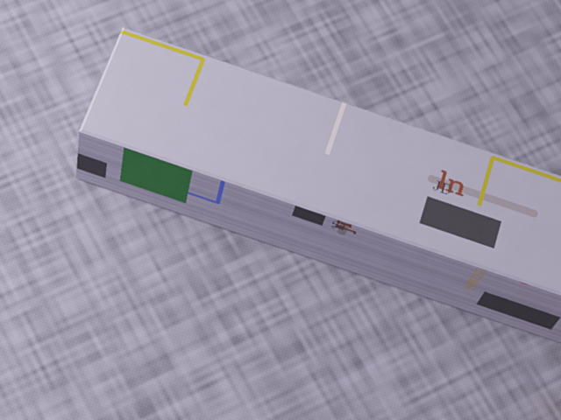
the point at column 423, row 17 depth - 66 cm
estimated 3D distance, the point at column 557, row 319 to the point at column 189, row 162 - 14 cm
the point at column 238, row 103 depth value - 59 cm
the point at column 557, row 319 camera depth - 59 cm
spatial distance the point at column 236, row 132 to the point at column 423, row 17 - 12 cm
